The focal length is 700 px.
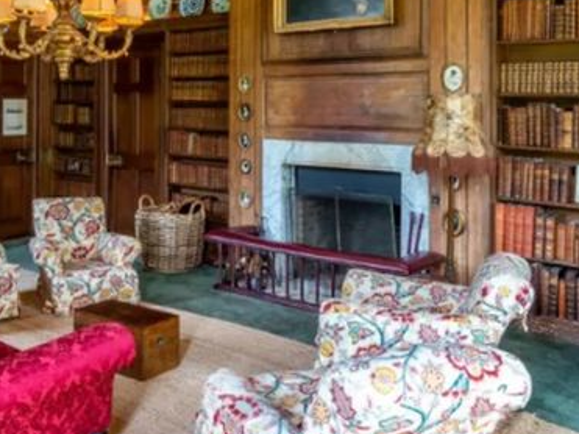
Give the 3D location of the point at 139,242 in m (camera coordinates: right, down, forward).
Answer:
(-1.32, 0.22, 6.04)

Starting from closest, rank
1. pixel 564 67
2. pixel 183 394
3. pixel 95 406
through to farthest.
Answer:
1. pixel 95 406
2. pixel 183 394
3. pixel 564 67

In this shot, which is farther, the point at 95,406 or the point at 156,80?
the point at 156,80

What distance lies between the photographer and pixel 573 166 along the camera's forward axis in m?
5.22

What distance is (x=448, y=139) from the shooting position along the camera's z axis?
524 centimetres

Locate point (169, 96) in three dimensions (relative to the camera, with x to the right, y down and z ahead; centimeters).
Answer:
(-127, -127, 722)

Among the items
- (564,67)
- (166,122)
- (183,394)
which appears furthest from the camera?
(166,122)

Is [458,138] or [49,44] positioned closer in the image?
[49,44]

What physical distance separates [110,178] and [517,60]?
14.5 feet

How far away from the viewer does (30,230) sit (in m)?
8.14

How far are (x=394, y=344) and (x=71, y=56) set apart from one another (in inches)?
94.4

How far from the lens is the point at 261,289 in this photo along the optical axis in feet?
19.7

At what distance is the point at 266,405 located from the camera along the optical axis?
2.64 m

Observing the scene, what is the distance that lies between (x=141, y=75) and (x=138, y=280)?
2797 mm

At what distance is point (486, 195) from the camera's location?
543cm

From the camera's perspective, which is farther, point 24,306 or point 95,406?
point 24,306

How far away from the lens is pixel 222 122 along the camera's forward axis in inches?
274

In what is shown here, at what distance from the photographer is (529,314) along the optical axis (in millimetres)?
5402

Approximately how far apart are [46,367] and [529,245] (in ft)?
12.2

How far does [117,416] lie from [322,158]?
3.09 meters

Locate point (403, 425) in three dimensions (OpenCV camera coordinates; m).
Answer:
(0.30, 0.58, 2.18)

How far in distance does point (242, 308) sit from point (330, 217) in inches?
46.3

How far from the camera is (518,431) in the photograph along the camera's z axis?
3.75 meters
